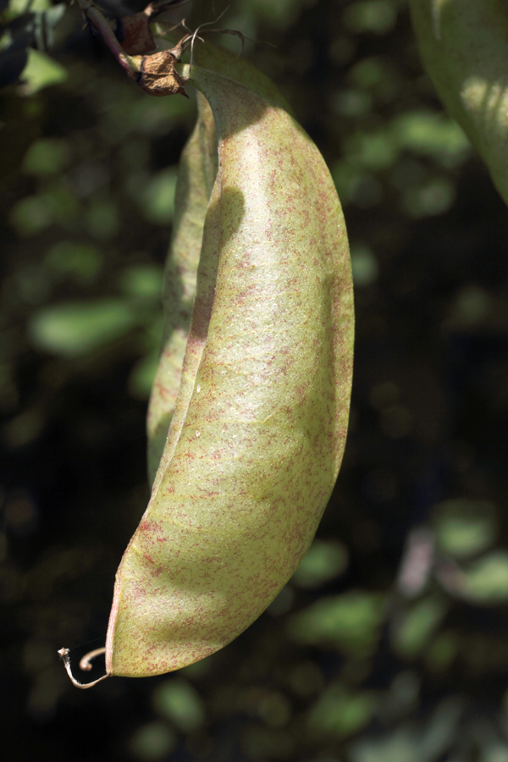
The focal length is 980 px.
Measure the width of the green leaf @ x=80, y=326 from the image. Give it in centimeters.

~0.9 cm

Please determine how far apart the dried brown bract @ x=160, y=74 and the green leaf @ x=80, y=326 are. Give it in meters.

~0.076 m

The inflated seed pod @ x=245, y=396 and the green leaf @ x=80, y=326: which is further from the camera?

the green leaf

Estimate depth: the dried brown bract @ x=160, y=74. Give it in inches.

~3.8 in

